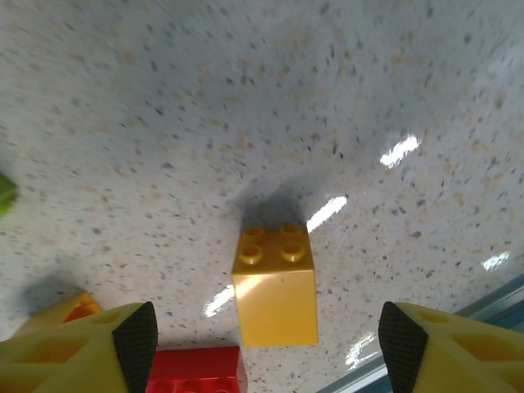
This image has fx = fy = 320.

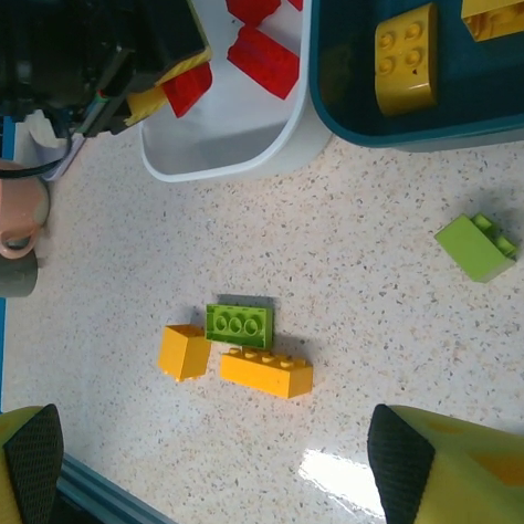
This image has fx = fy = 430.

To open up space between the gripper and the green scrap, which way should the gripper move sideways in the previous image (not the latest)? Right
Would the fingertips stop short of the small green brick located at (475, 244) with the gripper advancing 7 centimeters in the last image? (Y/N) Y
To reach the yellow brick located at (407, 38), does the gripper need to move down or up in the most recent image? Up
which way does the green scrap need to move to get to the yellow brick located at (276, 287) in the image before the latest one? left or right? Right
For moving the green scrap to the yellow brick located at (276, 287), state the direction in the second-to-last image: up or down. Down
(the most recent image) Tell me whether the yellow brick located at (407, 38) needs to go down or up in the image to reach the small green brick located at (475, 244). Down
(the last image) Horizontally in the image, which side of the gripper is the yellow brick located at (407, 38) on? Right
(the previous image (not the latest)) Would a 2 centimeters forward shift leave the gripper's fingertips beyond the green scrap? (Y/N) N
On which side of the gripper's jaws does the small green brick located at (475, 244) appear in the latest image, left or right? Right
